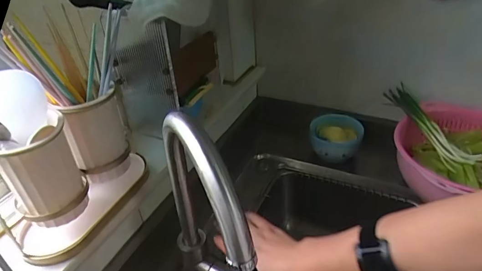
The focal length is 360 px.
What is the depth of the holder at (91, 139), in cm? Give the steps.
Edge pixels: (88, 102), (117, 177)
Physical size ≈ 11.4 cm
Apparent size = sqrt((117 - 88)^2 + (177 - 102)^2) = 80 px
Distance = focal length * physical size / apparent size = 360 * 11.4 / 80 = 51.3 cm
